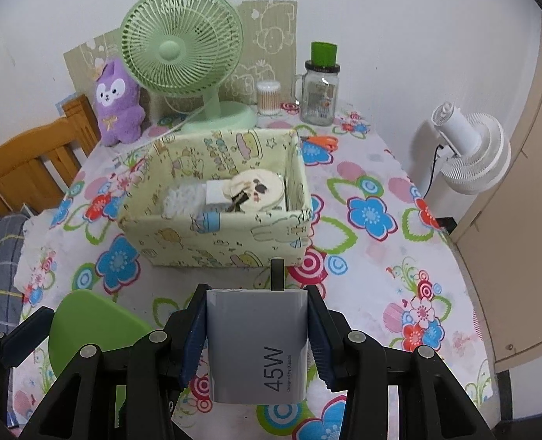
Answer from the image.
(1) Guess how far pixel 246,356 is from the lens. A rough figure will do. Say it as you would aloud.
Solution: nine centimetres
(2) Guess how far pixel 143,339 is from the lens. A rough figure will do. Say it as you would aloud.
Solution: seven centimetres
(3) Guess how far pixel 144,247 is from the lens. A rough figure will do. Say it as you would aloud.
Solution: twenty-four centimetres
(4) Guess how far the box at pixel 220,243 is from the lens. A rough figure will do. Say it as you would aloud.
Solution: twenty-four centimetres
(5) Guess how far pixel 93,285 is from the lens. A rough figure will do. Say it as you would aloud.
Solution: twenty-six centimetres
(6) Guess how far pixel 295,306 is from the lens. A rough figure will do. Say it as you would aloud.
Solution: ten centimetres
